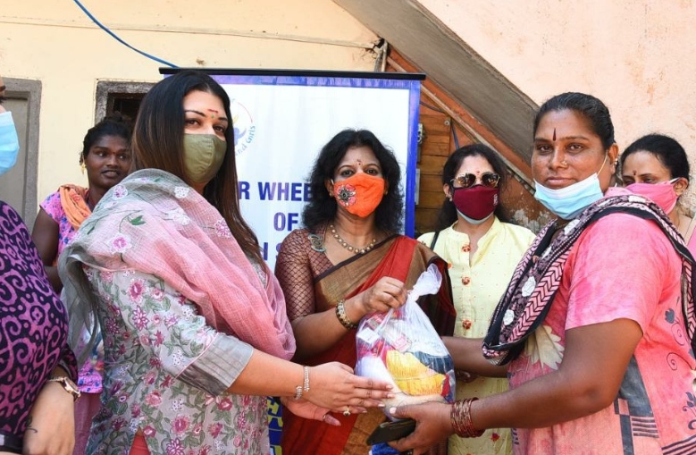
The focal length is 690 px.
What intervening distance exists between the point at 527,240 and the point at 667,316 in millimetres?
1733

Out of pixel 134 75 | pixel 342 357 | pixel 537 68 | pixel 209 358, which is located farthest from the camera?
pixel 134 75

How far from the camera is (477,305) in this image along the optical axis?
10.8 ft

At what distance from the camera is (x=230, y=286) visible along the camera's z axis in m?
2.10

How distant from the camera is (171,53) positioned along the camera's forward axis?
4.87 meters

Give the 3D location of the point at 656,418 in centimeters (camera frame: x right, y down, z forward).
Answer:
(78, 48, 172)

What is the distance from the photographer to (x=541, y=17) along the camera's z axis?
375cm

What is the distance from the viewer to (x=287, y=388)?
2.08m

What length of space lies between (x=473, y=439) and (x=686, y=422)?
1584 millimetres

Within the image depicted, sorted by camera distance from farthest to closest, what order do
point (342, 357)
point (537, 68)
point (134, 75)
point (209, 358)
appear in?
point (134, 75)
point (537, 68)
point (342, 357)
point (209, 358)

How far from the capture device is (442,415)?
6.63ft

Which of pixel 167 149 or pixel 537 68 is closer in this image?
pixel 167 149

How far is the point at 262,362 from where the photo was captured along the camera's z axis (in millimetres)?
2036

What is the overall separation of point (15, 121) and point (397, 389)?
12.4 ft

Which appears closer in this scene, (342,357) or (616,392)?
(616,392)

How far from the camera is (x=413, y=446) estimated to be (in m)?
2.09

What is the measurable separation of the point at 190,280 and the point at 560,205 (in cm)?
109

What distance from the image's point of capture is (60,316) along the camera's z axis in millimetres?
1753

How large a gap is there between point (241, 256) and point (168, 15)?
3.20m

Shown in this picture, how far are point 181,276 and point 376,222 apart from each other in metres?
1.27

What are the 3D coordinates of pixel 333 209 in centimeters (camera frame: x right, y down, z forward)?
(-6, -8, 314)

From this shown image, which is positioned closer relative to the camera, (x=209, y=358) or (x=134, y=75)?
(x=209, y=358)

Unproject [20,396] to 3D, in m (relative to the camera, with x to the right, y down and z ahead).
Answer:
(-0.76, 0.39, 1.63)
